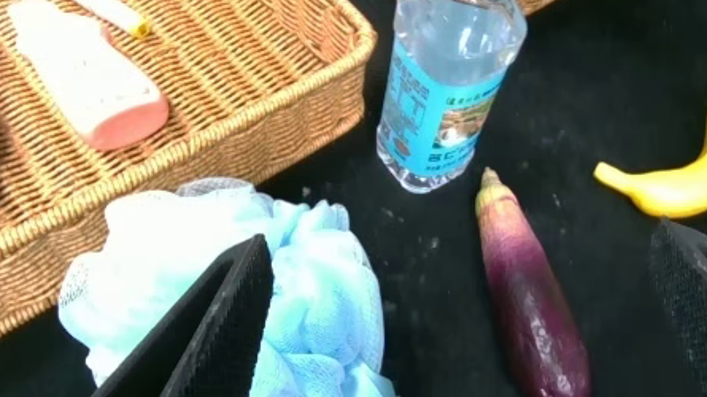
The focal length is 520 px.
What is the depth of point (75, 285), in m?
0.185
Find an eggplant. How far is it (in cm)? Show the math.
Pixel: (547, 353)
Edges: (493, 303), (557, 285)
Apparent span = sqrt((557 - 493)^2 + (303 - 285)^2) = 66 px
Actual span: about 3.9 cm
Depth = focal length * actual span / apparent span = 520 * 3.9 / 66 = 30.7 cm
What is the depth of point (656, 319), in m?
0.340
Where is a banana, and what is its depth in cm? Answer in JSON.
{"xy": [677, 192], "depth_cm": 36.4}
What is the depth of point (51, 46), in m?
0.308
